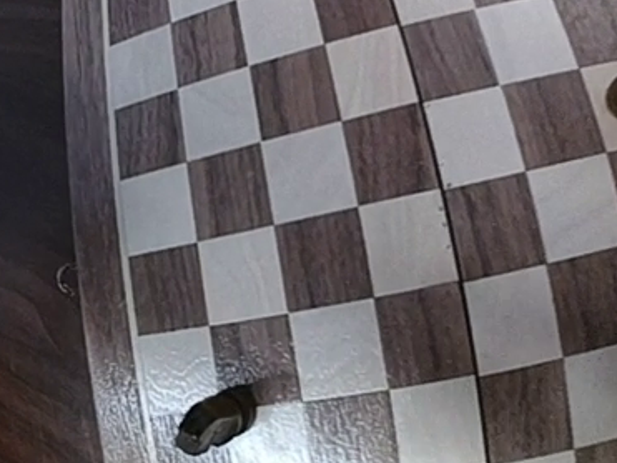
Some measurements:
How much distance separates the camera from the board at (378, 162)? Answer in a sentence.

The camera sees the board at (378, 162) at a depth of 189 millimeters.

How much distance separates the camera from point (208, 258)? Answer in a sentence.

The camera sees point (208, 258) at a depth of 200 millimeters.

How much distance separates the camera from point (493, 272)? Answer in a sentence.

The camera sees point (493, 272) at a depth of 176 millimeters.

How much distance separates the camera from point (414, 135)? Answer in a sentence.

The camera sees point (414, 135) at a depth of 187 millimeters.

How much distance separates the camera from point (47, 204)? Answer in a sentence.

The camera sees point (47, 204) at a depth of 250 millimeters.

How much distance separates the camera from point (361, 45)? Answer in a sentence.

The camera sees point (361, 45) at a depth of 195 millimeters.

